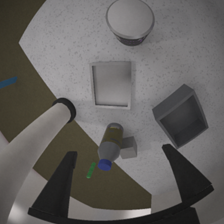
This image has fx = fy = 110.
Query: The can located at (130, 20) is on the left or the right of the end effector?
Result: Right!
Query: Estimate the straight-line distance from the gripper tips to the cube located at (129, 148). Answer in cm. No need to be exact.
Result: Roughly 23 centimetres.
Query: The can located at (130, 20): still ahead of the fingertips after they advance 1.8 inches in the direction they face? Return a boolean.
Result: True
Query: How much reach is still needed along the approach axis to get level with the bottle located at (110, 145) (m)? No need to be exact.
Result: 0.11 metres forward.
